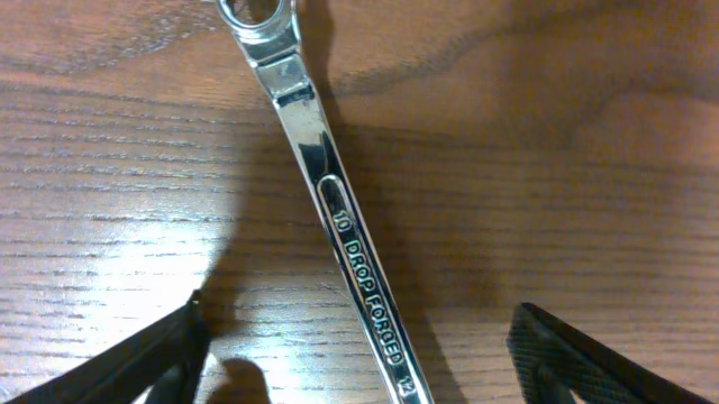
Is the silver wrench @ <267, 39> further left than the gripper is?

Yes

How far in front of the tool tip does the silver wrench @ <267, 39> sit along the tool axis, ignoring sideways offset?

Approx. 1.5 centimetres

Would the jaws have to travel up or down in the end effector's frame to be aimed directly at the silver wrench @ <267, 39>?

Up

